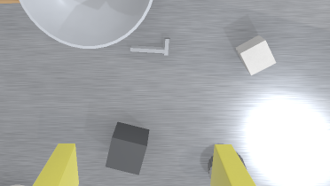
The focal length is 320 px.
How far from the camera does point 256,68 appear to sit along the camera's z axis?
369mm

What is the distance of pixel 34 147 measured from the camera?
447 mm

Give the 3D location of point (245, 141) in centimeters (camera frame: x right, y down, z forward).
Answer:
(10.9, 6.6, 43.6)

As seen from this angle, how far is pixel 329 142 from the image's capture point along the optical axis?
434mm

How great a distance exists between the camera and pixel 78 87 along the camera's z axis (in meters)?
0.413

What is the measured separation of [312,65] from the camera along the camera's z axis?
15.67 inches

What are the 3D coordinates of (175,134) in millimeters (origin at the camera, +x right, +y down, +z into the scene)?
(14, 58, 435)

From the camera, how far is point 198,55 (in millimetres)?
395

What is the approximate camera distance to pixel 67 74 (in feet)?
1.333

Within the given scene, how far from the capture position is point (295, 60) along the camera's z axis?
0.396 meters

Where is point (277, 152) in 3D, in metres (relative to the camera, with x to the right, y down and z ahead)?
(0.153, 0.083, 0.442)

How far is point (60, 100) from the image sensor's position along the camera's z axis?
0.420 metres
